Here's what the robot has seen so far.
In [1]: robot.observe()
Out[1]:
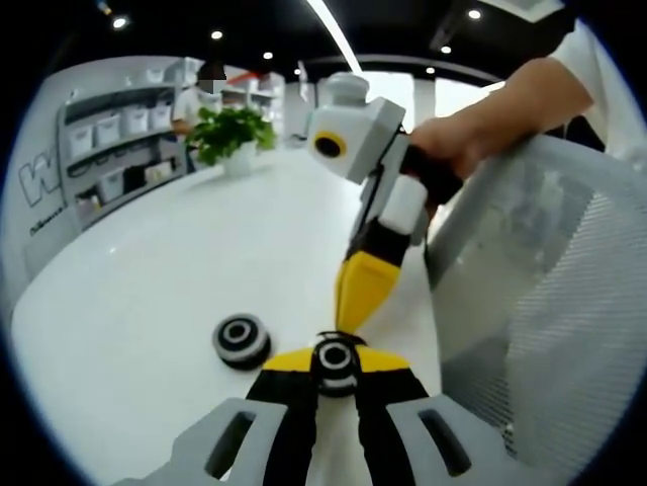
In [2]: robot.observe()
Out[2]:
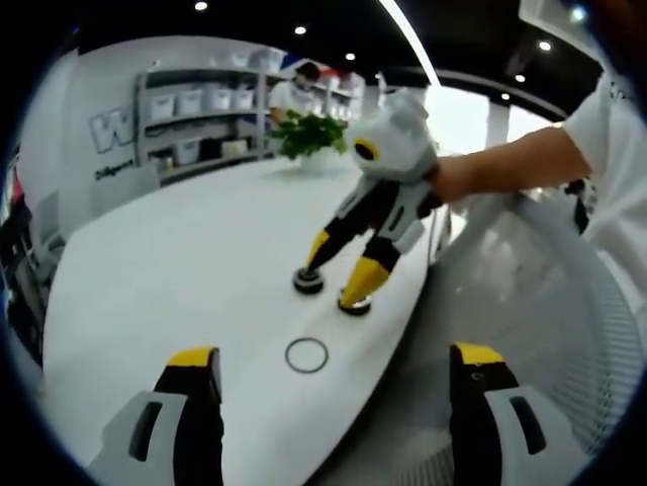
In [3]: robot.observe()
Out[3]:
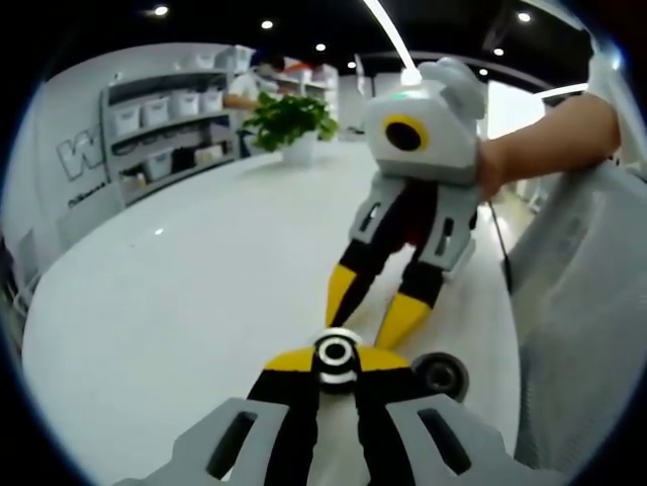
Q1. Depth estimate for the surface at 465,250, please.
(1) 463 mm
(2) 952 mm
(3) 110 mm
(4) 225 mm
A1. (3) 110 mm

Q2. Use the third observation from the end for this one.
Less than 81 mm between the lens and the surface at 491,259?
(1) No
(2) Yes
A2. (1) No

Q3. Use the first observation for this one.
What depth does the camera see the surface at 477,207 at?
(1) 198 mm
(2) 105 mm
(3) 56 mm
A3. (1) 198 mm

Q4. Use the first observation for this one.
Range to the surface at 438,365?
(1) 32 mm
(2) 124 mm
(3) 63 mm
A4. (2) 124 mm

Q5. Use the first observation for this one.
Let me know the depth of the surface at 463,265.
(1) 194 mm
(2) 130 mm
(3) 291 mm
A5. (1) 194 mm

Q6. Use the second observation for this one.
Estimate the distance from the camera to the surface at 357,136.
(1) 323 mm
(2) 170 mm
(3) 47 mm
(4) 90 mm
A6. (2) 170 mm

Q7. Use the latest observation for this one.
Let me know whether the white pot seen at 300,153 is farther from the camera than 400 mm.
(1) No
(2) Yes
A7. (2) Yes

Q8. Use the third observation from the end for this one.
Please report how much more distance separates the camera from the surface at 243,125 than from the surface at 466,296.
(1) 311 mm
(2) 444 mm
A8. (2) 444 mm

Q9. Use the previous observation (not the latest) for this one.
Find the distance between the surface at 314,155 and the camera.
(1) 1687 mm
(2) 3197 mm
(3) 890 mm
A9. (3) 890 mm

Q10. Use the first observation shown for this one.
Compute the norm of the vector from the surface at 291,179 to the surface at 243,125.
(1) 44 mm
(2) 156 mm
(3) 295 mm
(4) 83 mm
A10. (3) 295 mm

